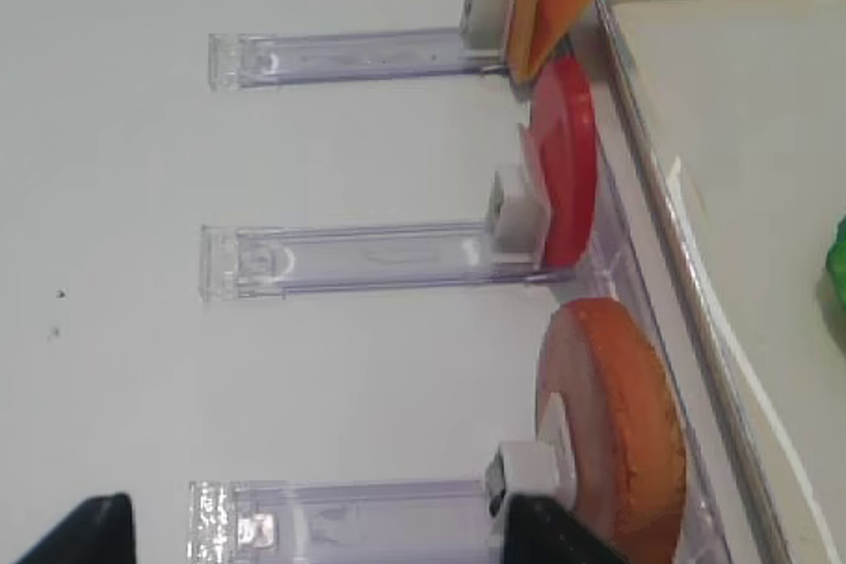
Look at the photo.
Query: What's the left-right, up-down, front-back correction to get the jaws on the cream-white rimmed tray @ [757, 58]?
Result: Right by 23.1 cm / up by 2.3 cm / forward by 38.0 cm
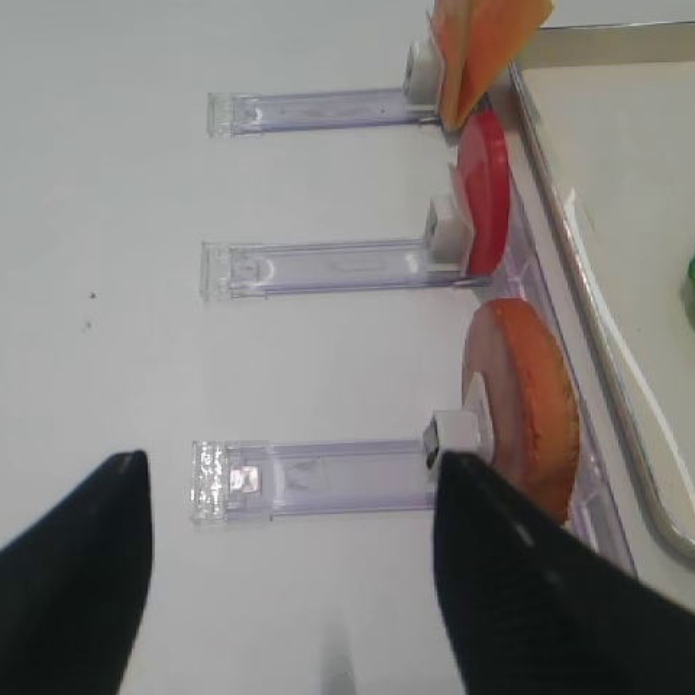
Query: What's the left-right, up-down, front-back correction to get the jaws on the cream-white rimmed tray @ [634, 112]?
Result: Right by 23.1 cm / up by 2.3 cm / forward by 38.0 cm
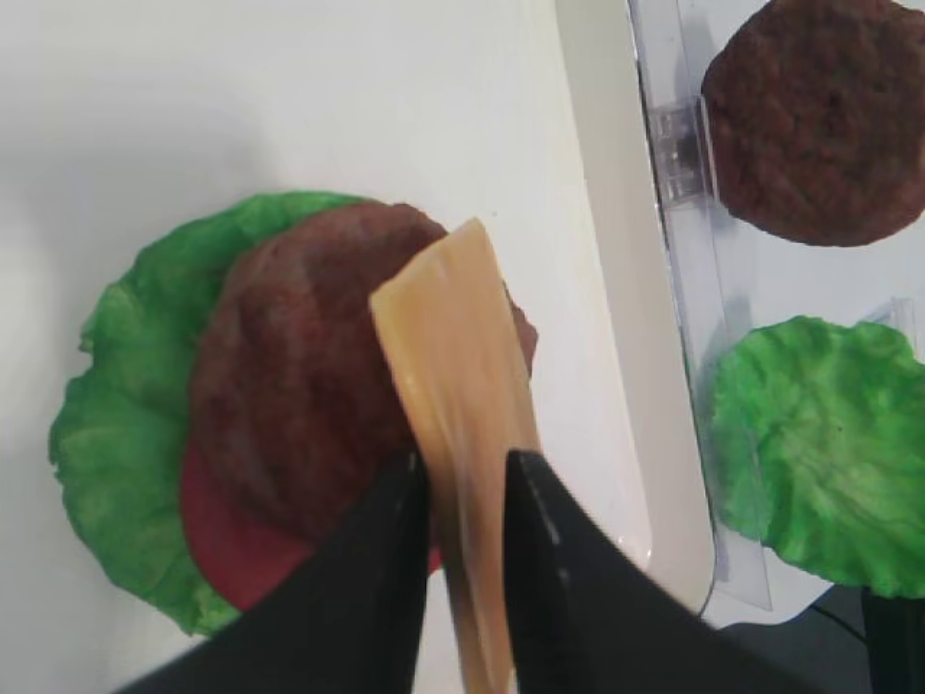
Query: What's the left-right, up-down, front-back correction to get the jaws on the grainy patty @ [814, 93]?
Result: Right by 11.7 cm / up by 5.2 cm / forward by 14.5 cm
